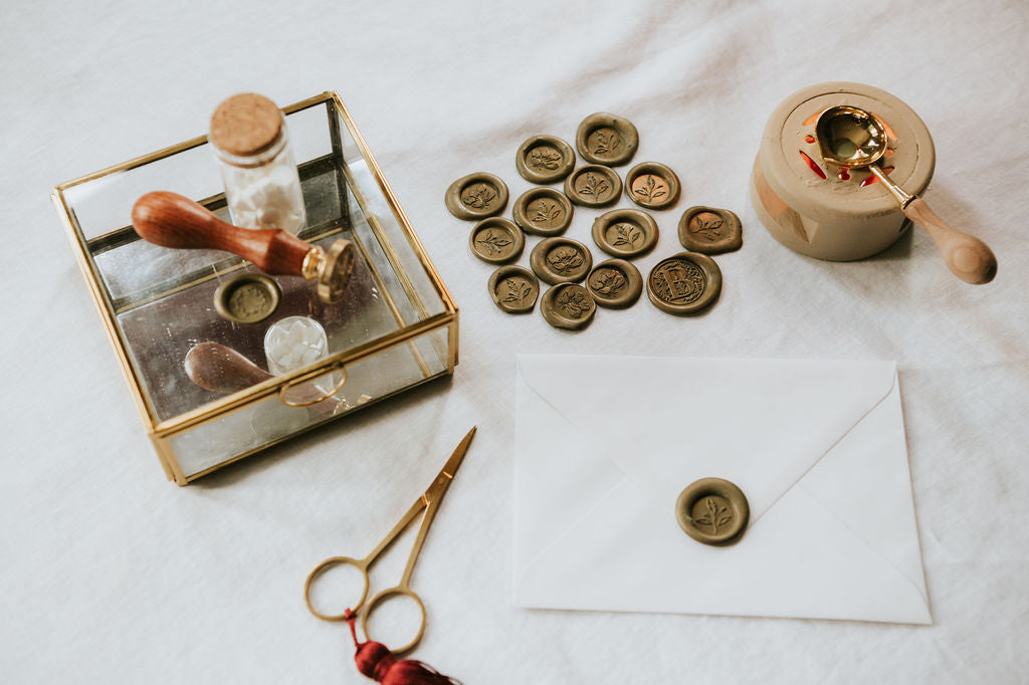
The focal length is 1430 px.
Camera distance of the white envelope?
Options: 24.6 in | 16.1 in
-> 24.6 in
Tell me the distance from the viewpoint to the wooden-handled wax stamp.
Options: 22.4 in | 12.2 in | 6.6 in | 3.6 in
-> 22.4 in
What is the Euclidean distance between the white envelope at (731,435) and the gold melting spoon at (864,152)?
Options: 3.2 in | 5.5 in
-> 5.5 in
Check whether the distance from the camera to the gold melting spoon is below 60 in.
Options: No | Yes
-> Yes
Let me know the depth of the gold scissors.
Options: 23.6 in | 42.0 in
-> 23.6 in
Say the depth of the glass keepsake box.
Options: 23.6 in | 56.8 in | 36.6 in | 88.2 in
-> 23.6 in
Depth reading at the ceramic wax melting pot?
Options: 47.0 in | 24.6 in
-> 24.6 in
